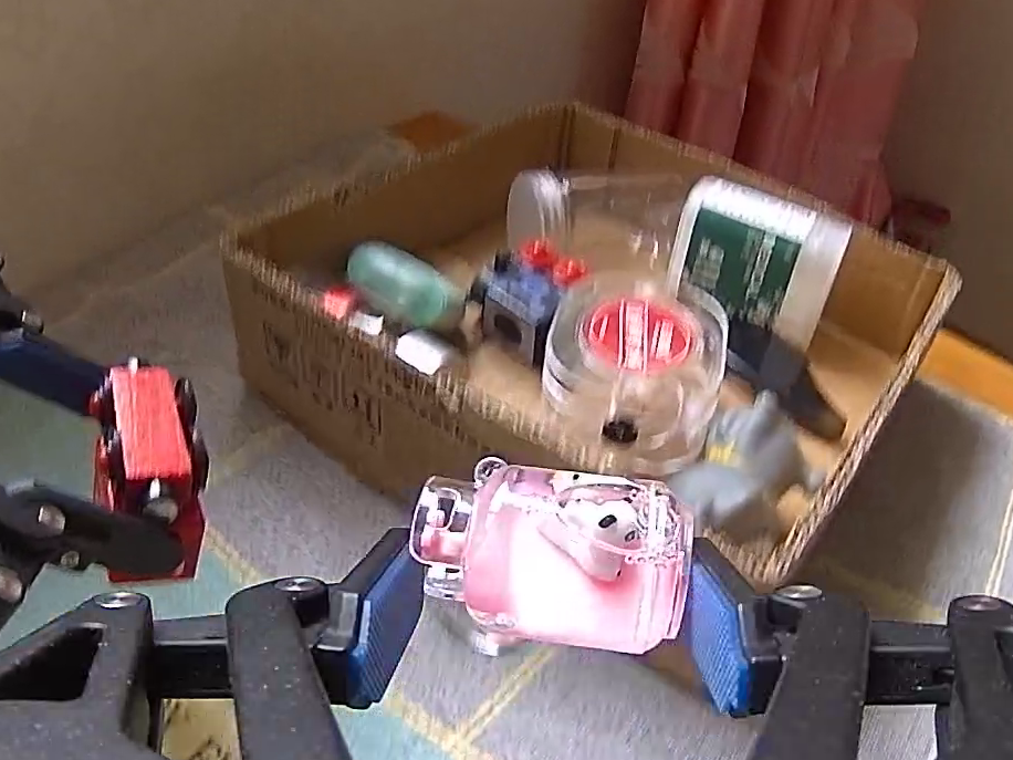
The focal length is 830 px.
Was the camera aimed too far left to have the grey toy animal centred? yes
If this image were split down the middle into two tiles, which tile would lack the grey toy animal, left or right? left
